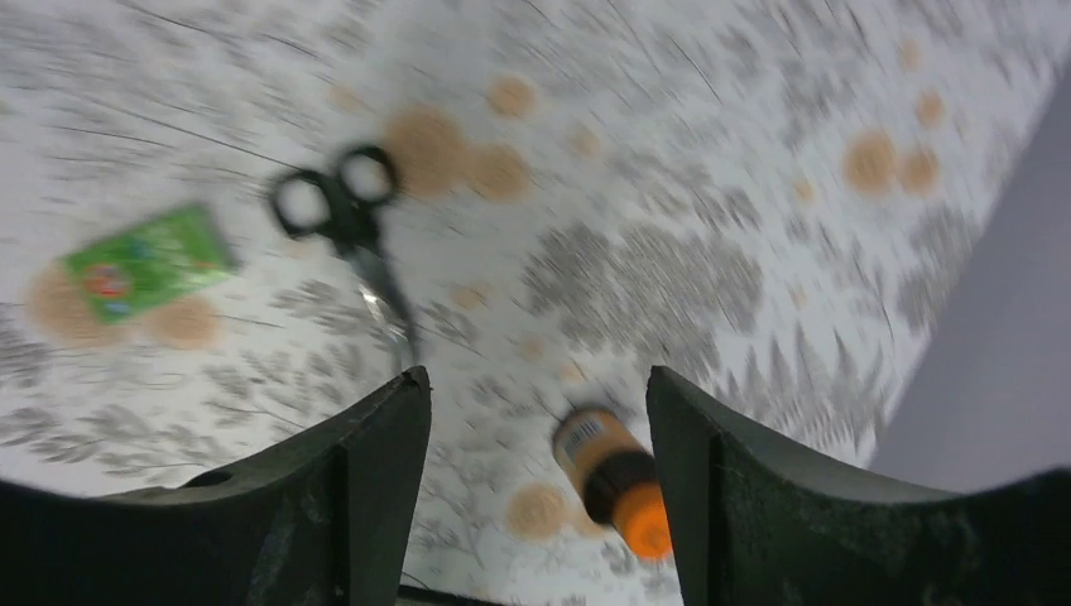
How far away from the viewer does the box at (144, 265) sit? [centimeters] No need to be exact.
approx. 24 centimeters
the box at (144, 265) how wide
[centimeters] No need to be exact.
approx. 4 centimeters
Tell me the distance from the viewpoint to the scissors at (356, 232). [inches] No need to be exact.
approx. 11 inches
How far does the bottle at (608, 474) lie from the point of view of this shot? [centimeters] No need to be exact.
approx. 26 centimeters
